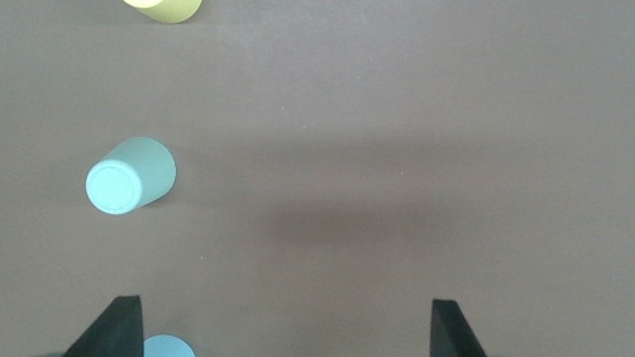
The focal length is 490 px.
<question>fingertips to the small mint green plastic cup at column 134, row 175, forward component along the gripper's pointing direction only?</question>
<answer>31.6 cm</answer>
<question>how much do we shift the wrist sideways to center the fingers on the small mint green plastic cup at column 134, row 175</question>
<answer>left: 17.2 cm</answer>
